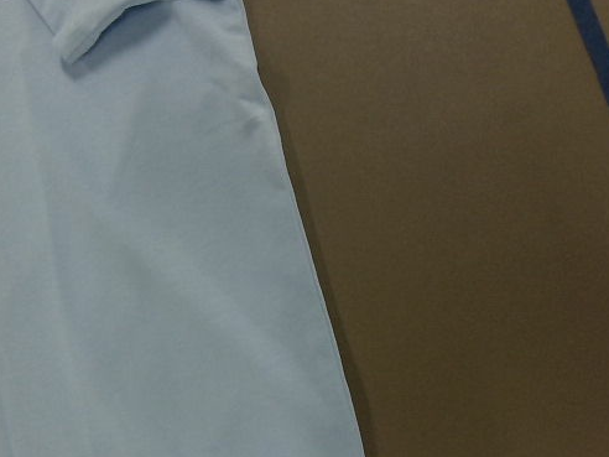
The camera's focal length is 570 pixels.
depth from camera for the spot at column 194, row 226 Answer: 12.1 in
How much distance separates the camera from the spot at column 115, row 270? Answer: 12.2 in
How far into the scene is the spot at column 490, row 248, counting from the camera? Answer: 11.0 in
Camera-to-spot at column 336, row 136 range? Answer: 11.9 in
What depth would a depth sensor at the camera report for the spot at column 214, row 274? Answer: 11.8 in
